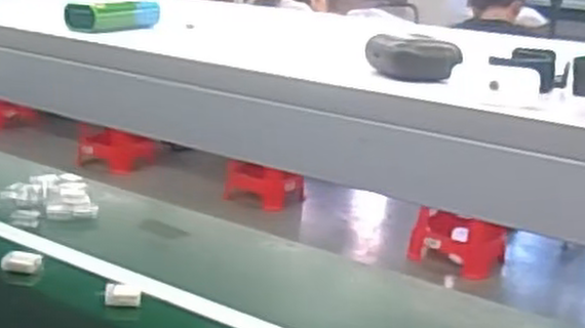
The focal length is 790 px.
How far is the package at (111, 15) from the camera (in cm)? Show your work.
Edges: (63, 18), (159, 16)
Actual size ≈ 7.3 cm
Apparent size = √((159 − 63)² + (18 − 16)²) = 96 px
Depth = focal length × actual size / apparent size = 790 × 7.3 / 96 = 60.1 cm
